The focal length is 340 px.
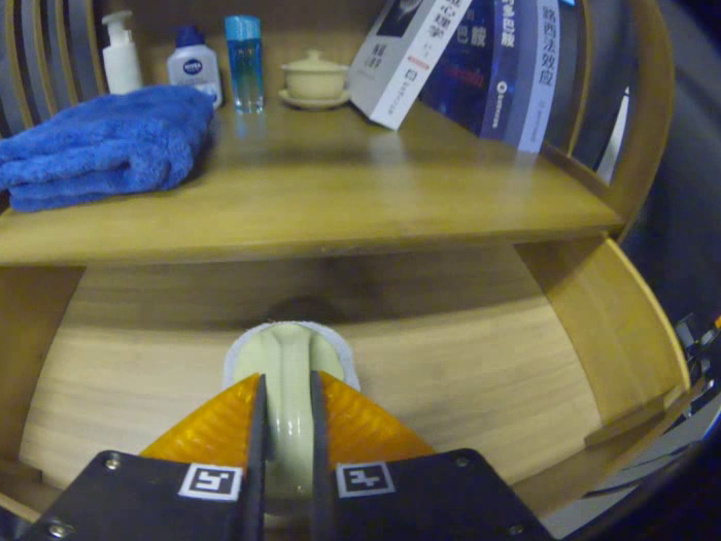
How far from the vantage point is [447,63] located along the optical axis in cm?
33.1

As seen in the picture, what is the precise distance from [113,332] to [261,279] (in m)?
0.143

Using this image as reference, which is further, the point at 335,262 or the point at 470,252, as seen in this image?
the point at 470,252

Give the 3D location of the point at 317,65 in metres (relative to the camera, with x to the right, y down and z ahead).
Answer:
(-0.034, -0.250, 0.297)

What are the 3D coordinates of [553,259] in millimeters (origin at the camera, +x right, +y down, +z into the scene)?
(201, -9, 306)

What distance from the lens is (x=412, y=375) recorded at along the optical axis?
0.242 m

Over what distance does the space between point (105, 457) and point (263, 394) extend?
7.1 centimetres

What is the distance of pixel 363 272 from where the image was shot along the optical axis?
1.036ft

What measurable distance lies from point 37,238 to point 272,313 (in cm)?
19.3

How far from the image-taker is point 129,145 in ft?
0.495

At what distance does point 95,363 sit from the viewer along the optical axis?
0.198 m

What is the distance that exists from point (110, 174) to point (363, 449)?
0.215 m

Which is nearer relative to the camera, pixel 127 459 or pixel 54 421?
pixel 127 459

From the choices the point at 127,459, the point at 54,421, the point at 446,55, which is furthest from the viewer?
the point at 446,55

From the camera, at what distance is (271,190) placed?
200 mm

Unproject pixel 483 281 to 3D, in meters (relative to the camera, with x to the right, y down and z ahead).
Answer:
(0.126, 0.014, 0.328)

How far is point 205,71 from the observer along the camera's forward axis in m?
0.294

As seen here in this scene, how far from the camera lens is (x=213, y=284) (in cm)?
27.9

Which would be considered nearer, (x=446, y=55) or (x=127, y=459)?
(x=127, y=459)

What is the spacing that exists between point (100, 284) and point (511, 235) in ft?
1.147

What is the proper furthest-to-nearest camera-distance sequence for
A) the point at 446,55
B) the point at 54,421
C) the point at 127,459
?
the point at 446,55 → the point at 54,421 → the point at 127,459

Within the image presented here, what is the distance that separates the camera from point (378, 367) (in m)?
0.244

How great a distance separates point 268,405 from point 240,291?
17.8 cm
